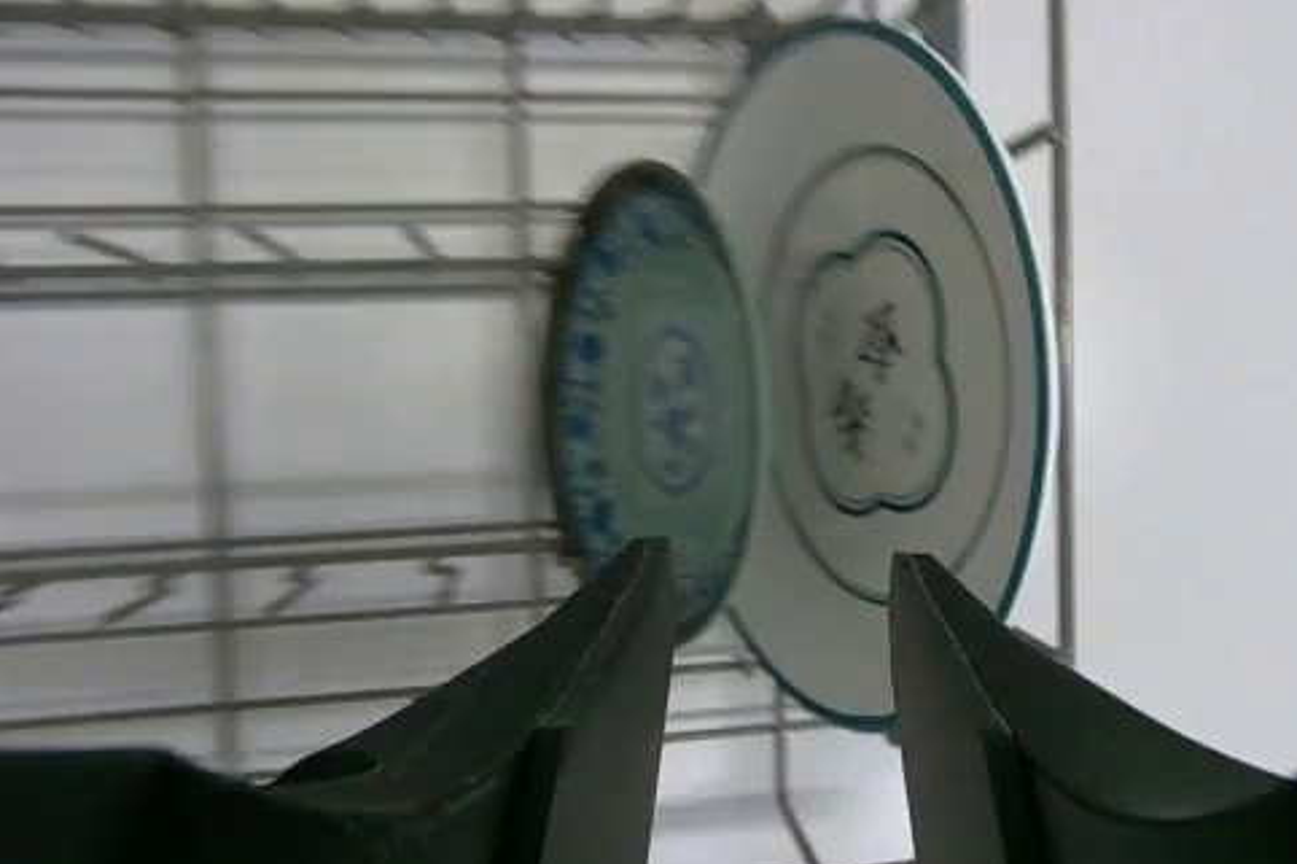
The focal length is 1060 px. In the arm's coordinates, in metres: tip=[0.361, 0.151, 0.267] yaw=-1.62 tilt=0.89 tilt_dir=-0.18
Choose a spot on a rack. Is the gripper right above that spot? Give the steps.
Rack: pixel (189, 41)
Going straight down, the gripper lands at: (678, 501)
Offset right in the image ≈ -0.174 m
Offset up in the image ≈ 0.166 m
Image right, in the arm's axes = (cos(yaw), sin(yaw)) = (cos(-1.62), sin(-1.62)) = (-0.049, -0.999)
Image up, in the arm's axes = (-sin(yaw), cos(yaw)) = (0.999, -0.049)
Move = offset right × image right + offset up × image up = -0.174 × (-0.049, -0.999) + 0.166 × (0.999, -0.049) = (0.174, 0.166) m
New position = tip + move = (0.361, 0.151) + (0.174, 0.166) = (0.535, 0.317) m
Length of the move = √(0.174² + 0.166²) = 0.240 m
Lined up (within 0.02 m)? 0.240 ≥ 0.02, so no
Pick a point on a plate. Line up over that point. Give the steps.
Plate: pixel (859, 189)
Going straight down, the gripper lands at: (678, 501)
Offset right in the image ≈ 0.050 m
Offset up in the image ≈ 0.092 m
Image right, in the arm's axes = (cos(yaw), sin(yaw)) = (cos(-1.62), sin(-1.62)) = (-0.049, -0.999)
Image up, in the arm's axes = (-sin(yaw), cos(yaw)) = (0.999, -0.049)
Move = offset right × image right + offset up × image up = 0.050 × (-0.049, -0.999) + 0.092 × (0.999, -0.049) = (0.089, -0.054) m
New position = tip + move = (0.361, 0.151) + (0.089, -0.054) = (0.450, 0.097) m
Length of the move = √(0.089² + (-0.054)²) = 0.104 m
Already lined up (within 0.02 m)? 0.104 ≥ 0.02, so no
